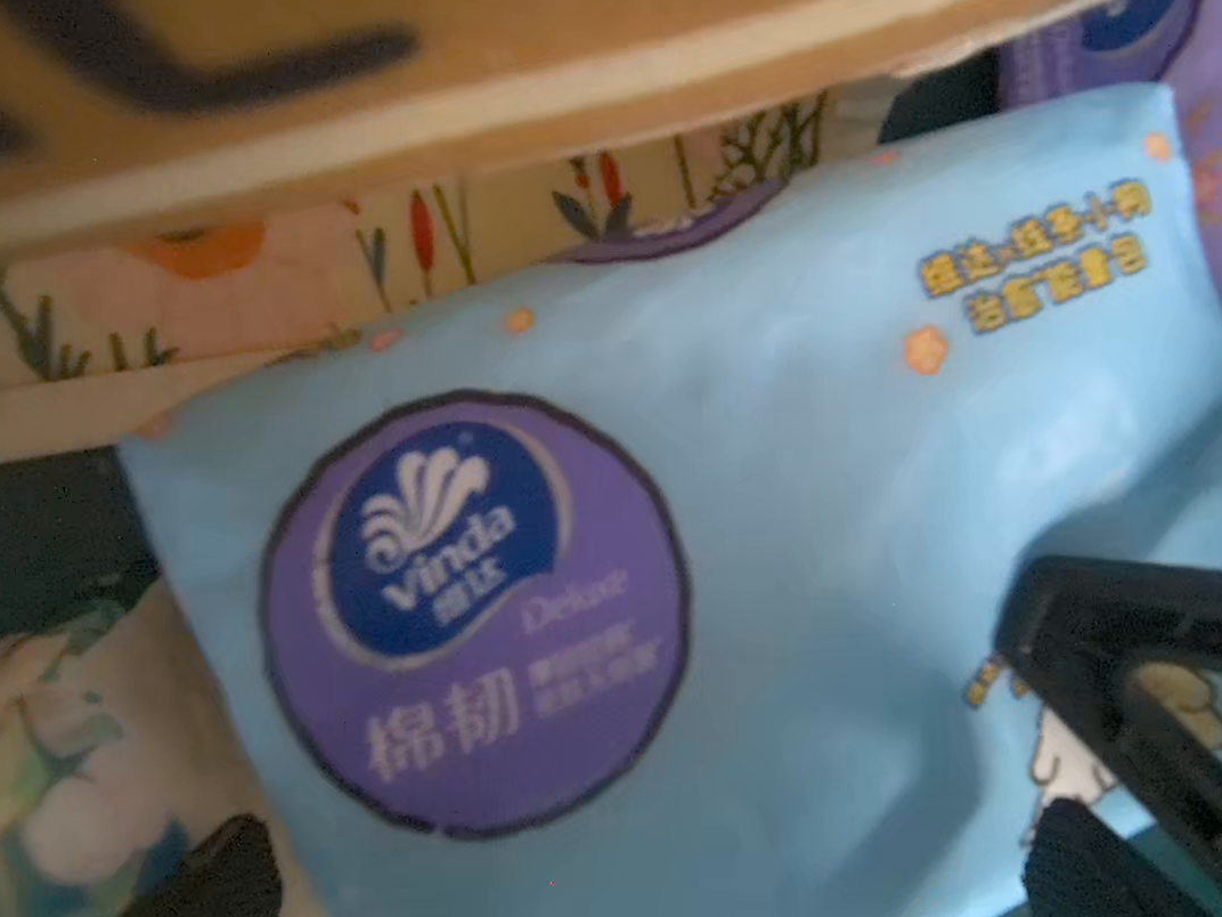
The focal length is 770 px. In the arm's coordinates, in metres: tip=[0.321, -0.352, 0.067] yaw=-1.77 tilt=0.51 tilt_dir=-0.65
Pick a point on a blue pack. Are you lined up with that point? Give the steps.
Blue pack: pixel (694, 475)
Going straight down, the gripper lands at: (656, 785)
Gap right in the picture ≈ 0.004 m
Gap up in the picture ≈ 0.036 m
Picture right, in the arm's axes = (cos(yaw), sin(yaw)) = (cos(-1.77), sin(-1.77)) = (-0.198, -0.980)
Picture up, in the arm's axes = (-sin(yaw), cos(yaw)) = (0.980, -0.198)
Move = gap right × picture right + gap up × picture up = 0.004 × (-0.198, -0.980) + 0.036 × (0.980, -0.198) = (0.034, -0.011) m
Target = tip + move = (0.321, -0.352) + (0.034, -0.011) = (0.355, -0.363) m
Length of the move = √(0.034² + (-0.011)²) = 0.036 m
Lined up (within 0.02 m)? 0.036 ≥ 0.02, so no
